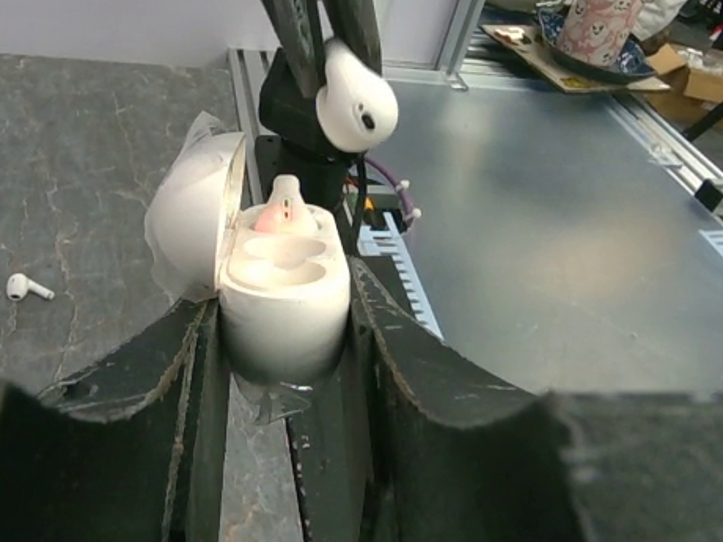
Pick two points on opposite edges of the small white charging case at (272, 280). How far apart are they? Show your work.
Actual size: about 4.6 cm
Edge pixels: (173, 165), (337, 355)
Size in pixels = sqrt((337 - 173)^2 + (355 - 165)^2) = 251 px
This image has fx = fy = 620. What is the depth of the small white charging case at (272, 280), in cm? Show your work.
Depth = focal length * actual size / size in pixels = 620 * 4.6 / 251 = 11.4 cm
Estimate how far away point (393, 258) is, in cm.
52.6
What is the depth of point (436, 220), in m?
0.576
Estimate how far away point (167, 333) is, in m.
0.097
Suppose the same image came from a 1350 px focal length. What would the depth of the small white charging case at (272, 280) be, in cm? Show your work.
Depth = focal length * actual size / size in pixels = 1350 * 4.6 / 251 = 24.7 cm
